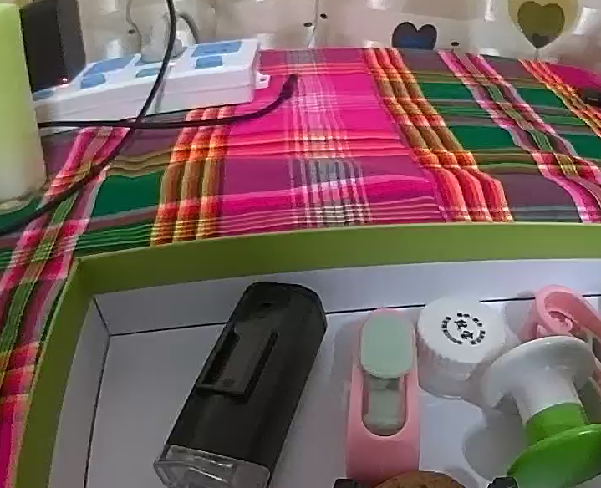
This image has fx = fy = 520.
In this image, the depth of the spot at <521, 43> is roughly 46.6 centimeters.
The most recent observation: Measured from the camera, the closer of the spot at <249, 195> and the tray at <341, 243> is the tray at <341, 243>.
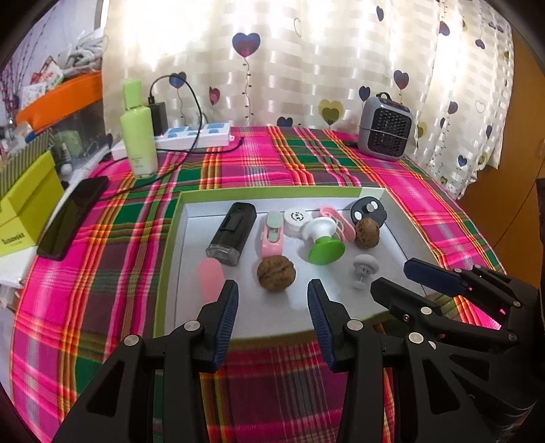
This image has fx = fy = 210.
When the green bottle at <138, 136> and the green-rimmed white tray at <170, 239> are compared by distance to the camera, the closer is the green-rimmed white tray.
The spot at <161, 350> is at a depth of 6.5 centimeters.
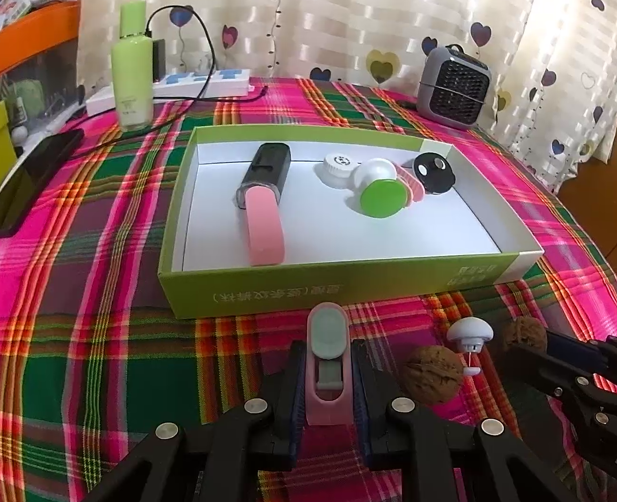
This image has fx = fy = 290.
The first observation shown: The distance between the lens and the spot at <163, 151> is 27.9 centimeters.
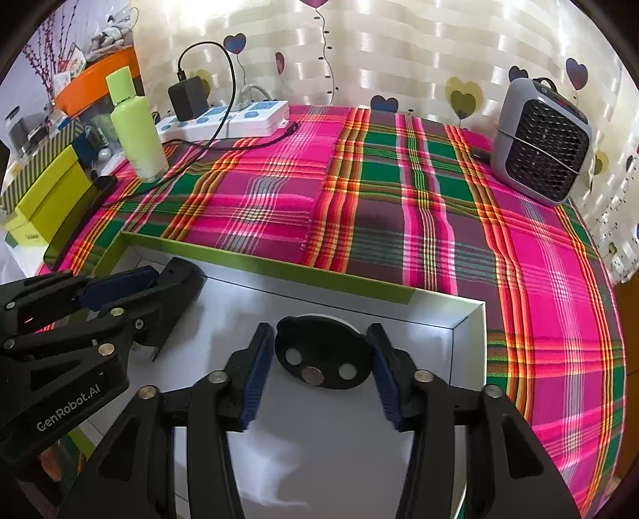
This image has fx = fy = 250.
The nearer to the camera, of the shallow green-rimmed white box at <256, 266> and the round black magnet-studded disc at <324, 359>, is the round black magnet-studded disc.
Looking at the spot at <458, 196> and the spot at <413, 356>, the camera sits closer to the spot at <413, 356>.
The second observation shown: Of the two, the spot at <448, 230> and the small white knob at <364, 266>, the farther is the spot at <448, 230>.
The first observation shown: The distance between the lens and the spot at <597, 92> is 37.3 centimeters.
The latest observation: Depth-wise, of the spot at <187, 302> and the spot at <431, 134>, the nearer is the spot at <187, 302>.
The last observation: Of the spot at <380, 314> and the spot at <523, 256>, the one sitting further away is the spot at <523, 256>.
